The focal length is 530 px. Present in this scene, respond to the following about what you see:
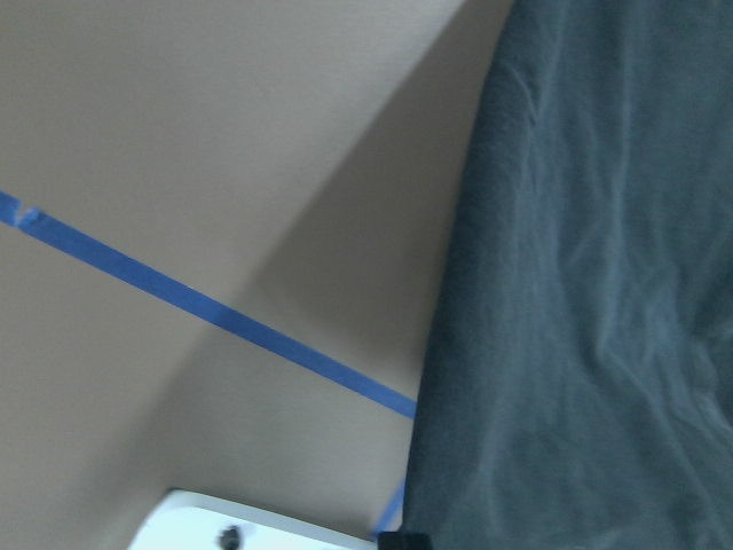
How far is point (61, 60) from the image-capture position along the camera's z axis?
0.633 ft

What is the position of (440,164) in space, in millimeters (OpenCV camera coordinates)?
(36, -56, 264)

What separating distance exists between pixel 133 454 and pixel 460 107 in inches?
8.78

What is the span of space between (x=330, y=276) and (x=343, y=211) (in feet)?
0.105

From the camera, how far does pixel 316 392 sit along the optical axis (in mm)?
269

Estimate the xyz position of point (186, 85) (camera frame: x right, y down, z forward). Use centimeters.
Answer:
(-7.2, -7.7, 21.2)

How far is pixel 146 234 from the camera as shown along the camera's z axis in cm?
22.0

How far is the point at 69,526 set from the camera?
0.236 metres

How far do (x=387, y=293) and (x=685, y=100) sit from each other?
0.199 meters

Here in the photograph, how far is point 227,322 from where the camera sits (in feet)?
0.794

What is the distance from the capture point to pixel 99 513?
9.42 inches

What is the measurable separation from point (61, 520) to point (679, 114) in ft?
1.220

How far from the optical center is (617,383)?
0.291 meters

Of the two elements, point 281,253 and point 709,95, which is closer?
point 281,253

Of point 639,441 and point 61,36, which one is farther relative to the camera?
point 639,441

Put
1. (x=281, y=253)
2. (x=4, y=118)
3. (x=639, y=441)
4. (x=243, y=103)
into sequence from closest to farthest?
1. (x=4, y=118)
2. (x=243, y=103)
3. (x=281, y=253)
4. (x=639, y=441)

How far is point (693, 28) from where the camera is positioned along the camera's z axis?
288mm

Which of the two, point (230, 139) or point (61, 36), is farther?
point (230, 139)

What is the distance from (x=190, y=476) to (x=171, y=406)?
38 millimetres

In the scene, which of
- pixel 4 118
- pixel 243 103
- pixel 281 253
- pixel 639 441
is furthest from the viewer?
pixel 639 441

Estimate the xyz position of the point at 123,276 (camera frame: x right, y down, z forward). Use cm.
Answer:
(-10.1, -0.1, 22.0)

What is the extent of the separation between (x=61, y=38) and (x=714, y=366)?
1.223 feet

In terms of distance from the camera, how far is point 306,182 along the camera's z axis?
0.793ft
